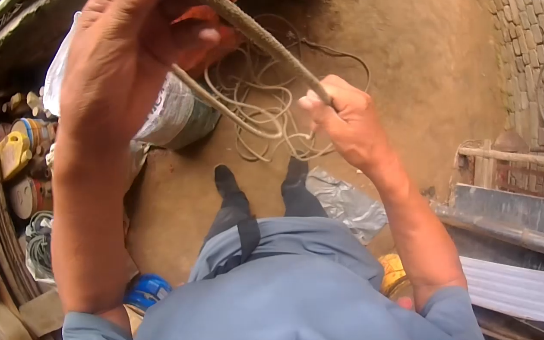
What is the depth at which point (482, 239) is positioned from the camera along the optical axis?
3.780 feet

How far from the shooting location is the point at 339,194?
4.727 ft

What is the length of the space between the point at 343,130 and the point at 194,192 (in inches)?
45.54

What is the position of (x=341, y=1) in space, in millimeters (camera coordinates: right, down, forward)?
(345, -912, 1183)

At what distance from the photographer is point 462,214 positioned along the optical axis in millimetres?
1225

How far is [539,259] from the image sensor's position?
0.80 m

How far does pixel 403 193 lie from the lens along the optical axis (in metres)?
0.30

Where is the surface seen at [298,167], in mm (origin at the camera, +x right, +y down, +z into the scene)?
(135, -15, 1367)

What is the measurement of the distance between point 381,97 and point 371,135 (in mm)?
1200

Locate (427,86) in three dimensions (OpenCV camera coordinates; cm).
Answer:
(89.8, -49.4, 130.7)

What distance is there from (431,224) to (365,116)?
172 mm

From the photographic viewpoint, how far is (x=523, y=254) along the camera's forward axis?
923 mm

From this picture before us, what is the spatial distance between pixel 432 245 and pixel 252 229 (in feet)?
0.85

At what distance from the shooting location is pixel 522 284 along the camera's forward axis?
2.731 ft

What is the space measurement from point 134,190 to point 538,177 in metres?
2.53

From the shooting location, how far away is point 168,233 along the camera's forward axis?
135.6cm

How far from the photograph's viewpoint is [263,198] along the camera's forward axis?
1.38 metres
